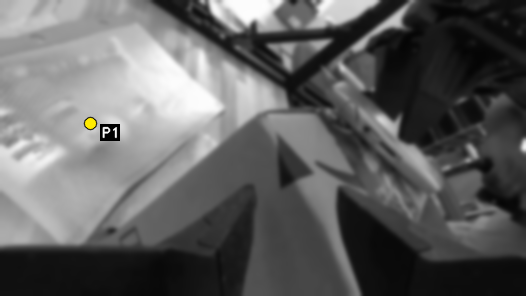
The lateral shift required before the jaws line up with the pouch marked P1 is 217 millimeters to the left.
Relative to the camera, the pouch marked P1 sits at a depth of 311 millimeters.
